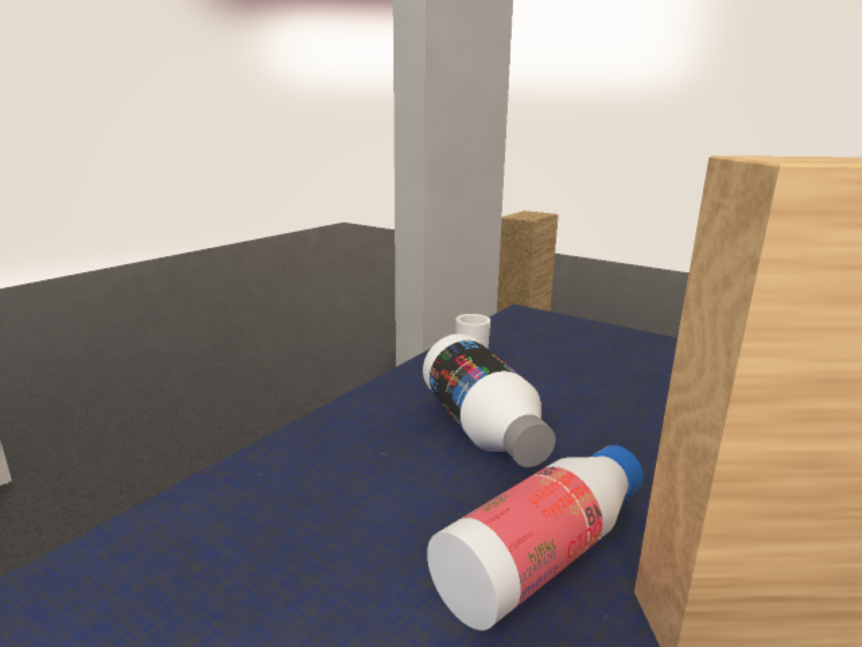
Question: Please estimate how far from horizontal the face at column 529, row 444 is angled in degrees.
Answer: 90 degrees

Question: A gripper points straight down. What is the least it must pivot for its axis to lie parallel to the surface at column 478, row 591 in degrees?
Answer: 0 degrees

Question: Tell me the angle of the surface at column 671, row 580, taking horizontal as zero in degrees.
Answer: 90 degrees

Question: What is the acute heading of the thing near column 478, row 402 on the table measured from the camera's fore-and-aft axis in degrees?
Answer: 21 degrees

